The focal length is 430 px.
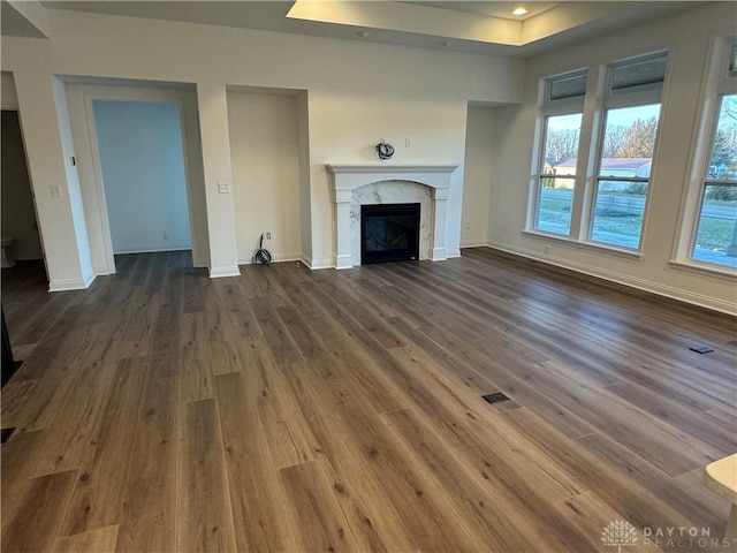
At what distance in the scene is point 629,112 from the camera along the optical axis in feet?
16.4

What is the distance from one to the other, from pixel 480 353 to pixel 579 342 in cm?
86

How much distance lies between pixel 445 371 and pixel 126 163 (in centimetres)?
608

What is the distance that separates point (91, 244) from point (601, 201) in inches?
256

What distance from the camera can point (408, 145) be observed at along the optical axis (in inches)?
233

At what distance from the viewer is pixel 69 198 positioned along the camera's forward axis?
4.66 m

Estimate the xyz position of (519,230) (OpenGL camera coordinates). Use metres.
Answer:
(2.36, 0.71, -6.67)

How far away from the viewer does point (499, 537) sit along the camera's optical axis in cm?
163

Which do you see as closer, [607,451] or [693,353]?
[607,451]

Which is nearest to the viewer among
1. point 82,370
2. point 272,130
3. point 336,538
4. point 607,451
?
point 336,538

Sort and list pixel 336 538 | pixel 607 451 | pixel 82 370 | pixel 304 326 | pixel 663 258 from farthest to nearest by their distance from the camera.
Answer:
pixel 663 258, pixel 304 326, pixel 82 370, pixel 607 451, pixel 336 538

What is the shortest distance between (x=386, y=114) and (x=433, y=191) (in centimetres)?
126

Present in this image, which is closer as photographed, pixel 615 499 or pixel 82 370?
pixel 615 499

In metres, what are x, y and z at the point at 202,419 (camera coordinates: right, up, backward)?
(-0.92, -0.80, -2.37)

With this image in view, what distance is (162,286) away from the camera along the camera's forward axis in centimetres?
500

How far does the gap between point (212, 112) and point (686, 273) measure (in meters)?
5.47

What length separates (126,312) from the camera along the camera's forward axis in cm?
409

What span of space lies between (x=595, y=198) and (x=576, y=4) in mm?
2257

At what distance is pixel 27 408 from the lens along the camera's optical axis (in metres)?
2.48

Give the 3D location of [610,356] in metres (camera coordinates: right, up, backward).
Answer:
(1.80, -0.59, -3.17)

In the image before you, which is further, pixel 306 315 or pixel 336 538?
pixel 306 315

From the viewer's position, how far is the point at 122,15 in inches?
174

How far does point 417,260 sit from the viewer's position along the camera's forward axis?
6309 mm
